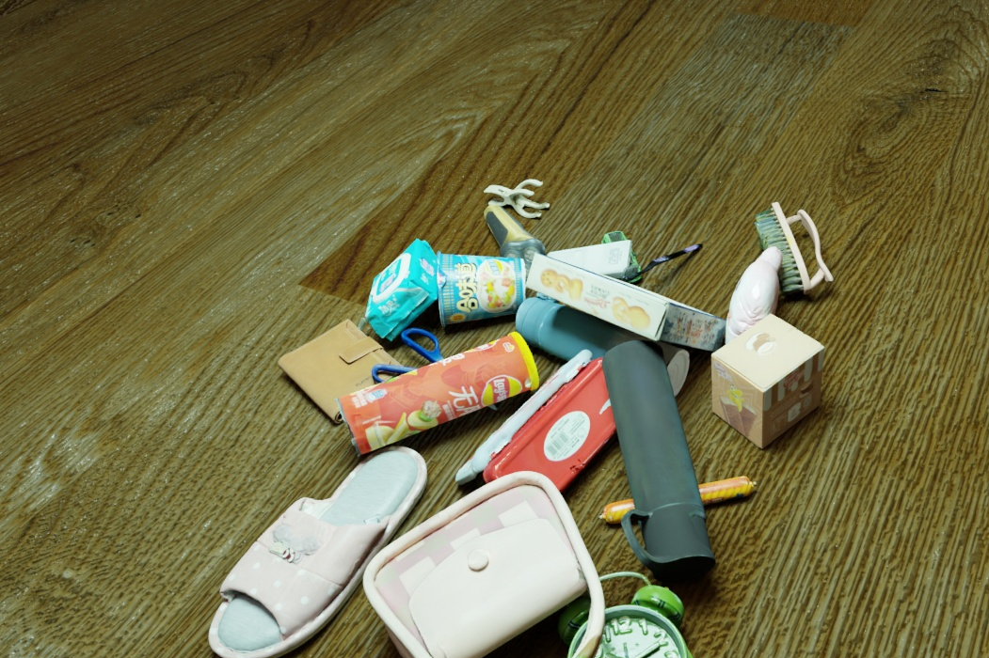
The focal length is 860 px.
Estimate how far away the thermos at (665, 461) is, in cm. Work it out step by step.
Edge pixels: (619, 343), (679, 581)
Physical span across the line of sight ≈ 24.2 cm
Apparent span = √((679 - 619)² + (581 - 343)²) = 245 px
Depth = focal length · physical span / apparent span = 860 · 24.2 / 245 = 84.9 cm
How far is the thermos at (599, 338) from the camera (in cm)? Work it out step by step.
Edge pixels: (516, 314), (686, 379)
Physical span across the line of sight ≈ 21.6 cm
Apparent span = √((686 - 516)² + (379 - 314)²) = 182 px
Depth = focal length · physical span / apparent span = 860 · 21.6 / 182 = 102.1 cm
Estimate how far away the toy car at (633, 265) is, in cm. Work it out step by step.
Edge pixels: (610, 231), (637, 283)
Physical span across the line of sight ≈ 7.8 cm
Apparent span = √((637 - 610)² + (283 - 231)²) = 59 px
Depth = focal length · physical span / apparent span = 860 · 7.8 / 59 = 113.7 cm
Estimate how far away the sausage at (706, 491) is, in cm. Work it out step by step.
Edge pixels: (600, 516), (755, 484)
Physical span across the line of sight ≈ 16.1 cm
Apparent span = √((755 - 600)² + (516 - 484)²) = 158 px
Depth = focal length · physical span / apparent span = 860 · 16.1 / 158 = 87.6 cm
